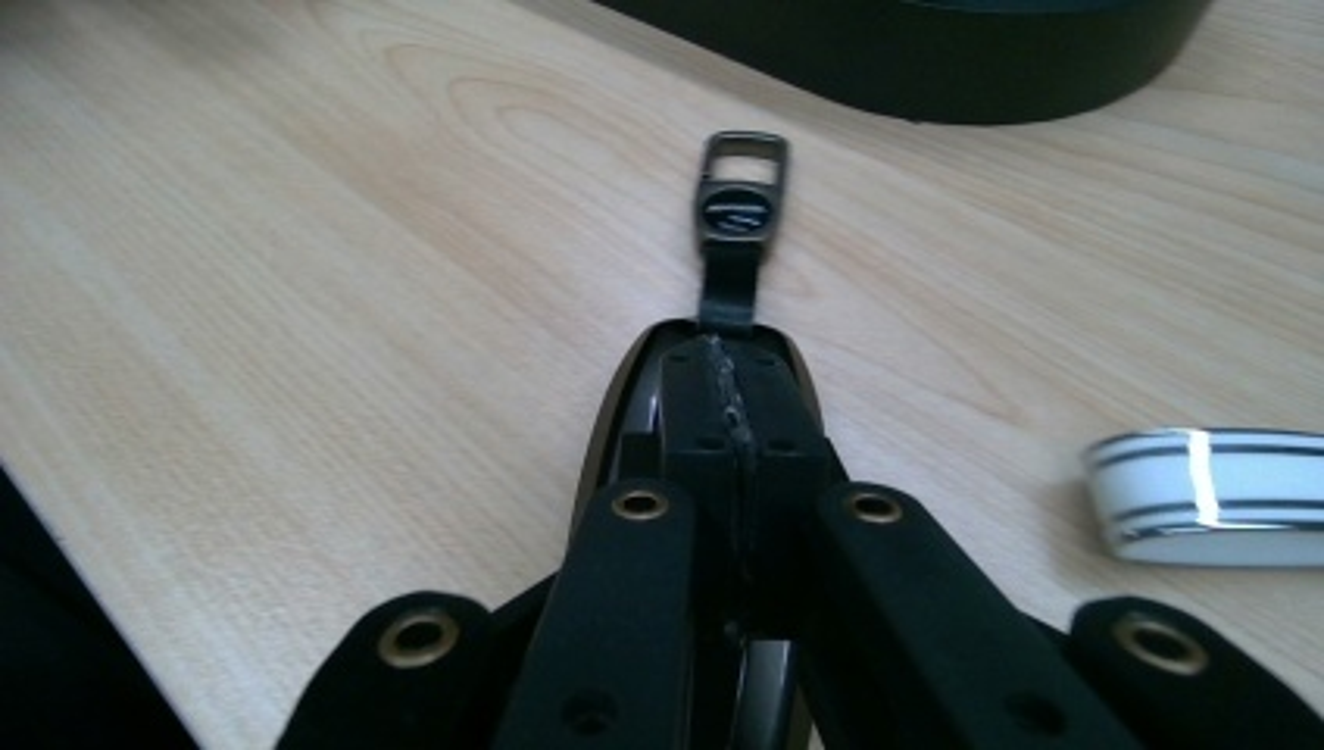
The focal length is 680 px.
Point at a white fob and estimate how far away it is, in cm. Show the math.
Pixel: (1219, 498)
Endpoints: (1205, 429), (1205, 564)
Size in the image = 564 - 429 = 135 px
True size ≈ 2.2 cm
Distance from the camera = focal length · true size / size in the image = 680 · 2.2 / 135 = 11.1 cm
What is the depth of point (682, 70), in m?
0.20
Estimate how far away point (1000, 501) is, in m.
0.12
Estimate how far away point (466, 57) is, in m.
0.20
